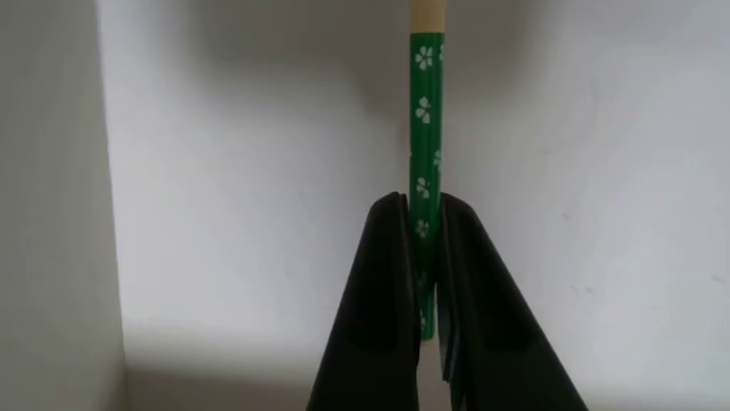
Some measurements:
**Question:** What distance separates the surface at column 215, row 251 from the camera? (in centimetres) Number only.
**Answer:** 17.9

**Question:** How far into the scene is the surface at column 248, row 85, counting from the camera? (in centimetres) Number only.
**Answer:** 14.8

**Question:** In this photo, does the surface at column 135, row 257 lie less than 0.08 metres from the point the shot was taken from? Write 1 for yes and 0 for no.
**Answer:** 0

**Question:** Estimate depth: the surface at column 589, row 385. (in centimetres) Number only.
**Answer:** 21.3

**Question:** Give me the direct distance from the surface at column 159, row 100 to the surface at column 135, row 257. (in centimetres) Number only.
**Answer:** 6.4

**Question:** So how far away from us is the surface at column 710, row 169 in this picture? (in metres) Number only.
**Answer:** 0.168

